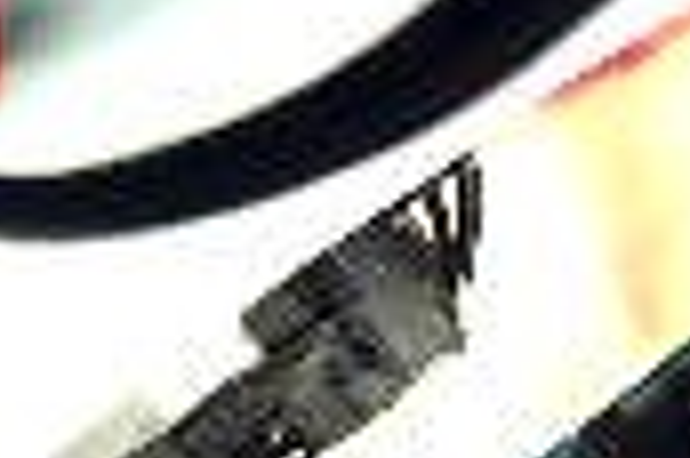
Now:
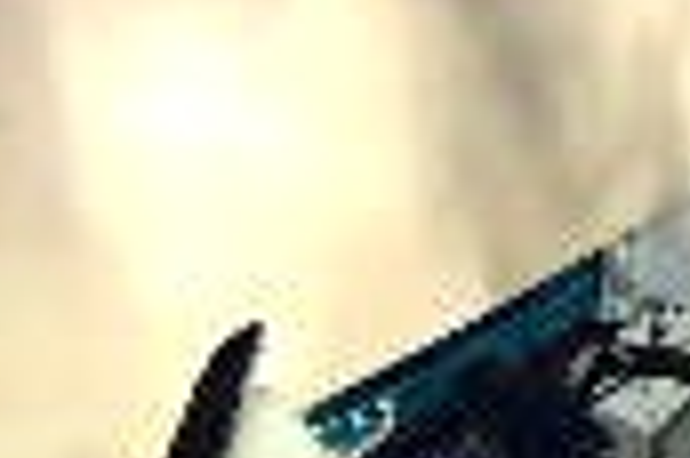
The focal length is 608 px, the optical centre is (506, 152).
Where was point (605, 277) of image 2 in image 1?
out of view
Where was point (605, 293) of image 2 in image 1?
out of view
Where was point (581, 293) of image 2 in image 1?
out of view
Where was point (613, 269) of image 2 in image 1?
out of view
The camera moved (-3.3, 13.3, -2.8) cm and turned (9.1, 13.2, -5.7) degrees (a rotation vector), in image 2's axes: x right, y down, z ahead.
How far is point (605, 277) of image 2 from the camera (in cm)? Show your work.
In image 1: out of view, so can't triangulate
Depth ≈ 56.9 cm
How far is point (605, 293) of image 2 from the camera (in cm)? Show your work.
In image 1: out of view, so can't triangulate
Depth ≈ 57.9 cm
